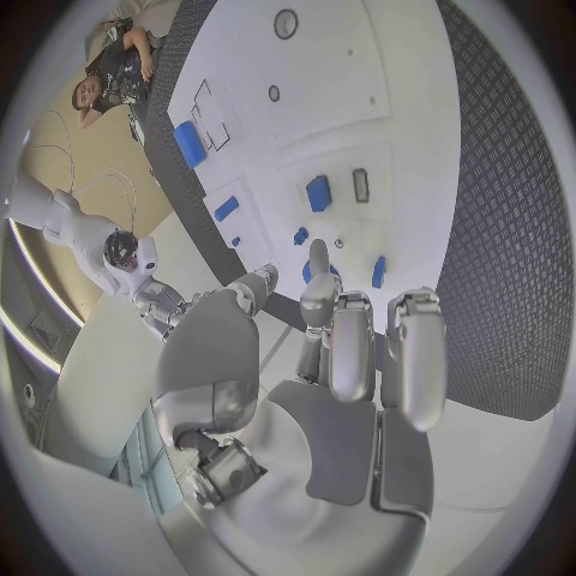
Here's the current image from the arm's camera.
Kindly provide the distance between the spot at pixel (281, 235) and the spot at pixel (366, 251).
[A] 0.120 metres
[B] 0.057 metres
A
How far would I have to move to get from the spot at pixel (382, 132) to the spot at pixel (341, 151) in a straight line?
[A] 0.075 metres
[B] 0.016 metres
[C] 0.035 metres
C
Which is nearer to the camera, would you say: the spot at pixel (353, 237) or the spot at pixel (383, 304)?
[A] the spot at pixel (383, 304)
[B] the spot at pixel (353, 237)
B
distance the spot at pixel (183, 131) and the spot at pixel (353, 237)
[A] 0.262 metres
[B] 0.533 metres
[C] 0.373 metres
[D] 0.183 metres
A
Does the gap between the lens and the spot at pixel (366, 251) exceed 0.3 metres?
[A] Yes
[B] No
B
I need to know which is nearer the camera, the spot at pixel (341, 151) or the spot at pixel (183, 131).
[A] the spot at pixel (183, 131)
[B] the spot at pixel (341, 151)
B
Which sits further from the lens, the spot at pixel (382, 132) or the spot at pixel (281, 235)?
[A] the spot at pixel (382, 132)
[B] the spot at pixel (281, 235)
B
